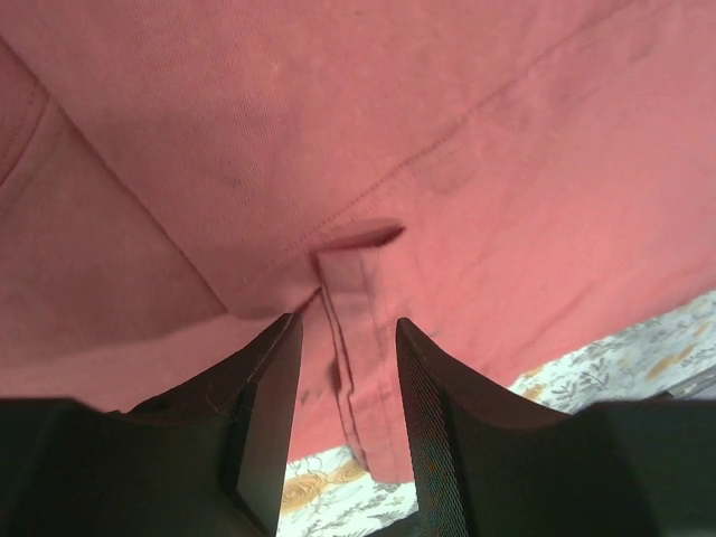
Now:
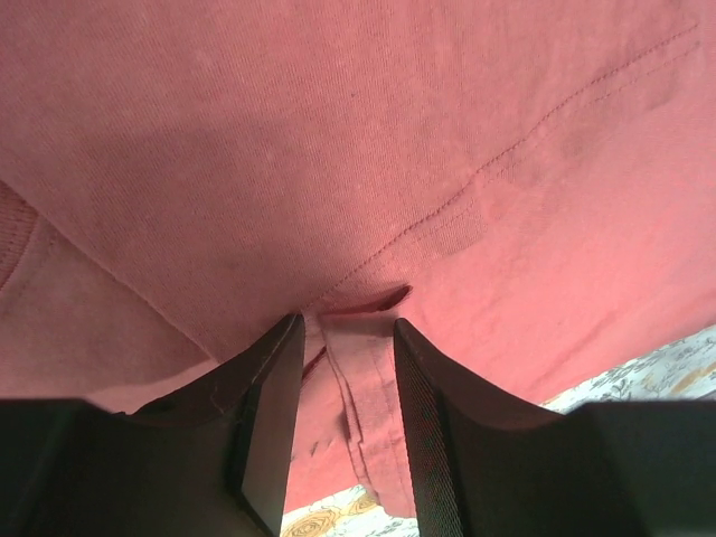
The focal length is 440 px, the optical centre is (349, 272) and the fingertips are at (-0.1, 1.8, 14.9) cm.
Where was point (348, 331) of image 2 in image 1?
[344, 268]
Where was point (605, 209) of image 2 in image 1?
[589, 169]
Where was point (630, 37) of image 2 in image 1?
out of view
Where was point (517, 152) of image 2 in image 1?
[508, 93]
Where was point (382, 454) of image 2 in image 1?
[371, 409]
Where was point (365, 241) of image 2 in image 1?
[363, 171]
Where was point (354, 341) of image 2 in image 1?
[349, 280]
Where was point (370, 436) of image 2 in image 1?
[361, 386]
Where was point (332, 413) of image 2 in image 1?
[324, 361]
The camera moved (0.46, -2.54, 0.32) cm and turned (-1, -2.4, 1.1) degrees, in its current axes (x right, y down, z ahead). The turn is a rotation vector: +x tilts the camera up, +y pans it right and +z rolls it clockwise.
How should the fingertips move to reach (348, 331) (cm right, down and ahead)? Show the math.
Same point in image 1: (344, 268)
Lens distortion: small
Without the rotation = (344, 268) rotated by (1, 2.4, -1.1) degrees = (362, 260)
Parallax in y = 260 - 331 = -71 px
Pixels from centre = 260 - 272 = -12 px
Depth = (focal length · move down - pixels from centre · move ahead) / parallax = (440 · (-2.54) - (-12) · 0.32) / (-71) = (-1117.6 - (-3.84)) / (-71) = -1113.76 / (-71) = 15.7 cm
Right of the camera = (x - centre x) · depth / focal length = (348 - 349) · 15.7 / 440 = 0.0 cm
Down from the camera = (y - centre y) · depth / focal length = (331 - 272) · 15.7 / 440 = 2.1 cm
Offset = (right, down, depth) - fingertips = (0.0, 2.1, 15.7) - (-0.1, 1.8, 14.9) = (0.1, 0.3, 0.8) cm
Between the fingers? yes
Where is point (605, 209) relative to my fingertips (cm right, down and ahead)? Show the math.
Same point in image 1: (589, 169)
Lens distortion: small
Without the rotation = (589, 169) rotated by (1, 2.4, -1.1) degrees = (612, 153)
Parallax in y = 153 - 209 = -56 px
Pixels from centre = 153 - 272 = -119 px
Depth = (focal length · move down - pixels from centre · move ahead) / parallax = (440 · (-2.54) - (-119) · 0.32) / (-56) = (-1117.6 - (-38.08)) / (-56) = -1079.52 / (-56) = 19.3 cm
Right of the camera ≈ 11.4 cm
Down from the camera ≈ -2.8 cm
Offset = (right, down, depth) - fingertips = (11.4, -2.8, 19.3) - (-0.1, 1.8, 14.9) = (11.5, -4.6, 4.4) cm
Between the fingers? no
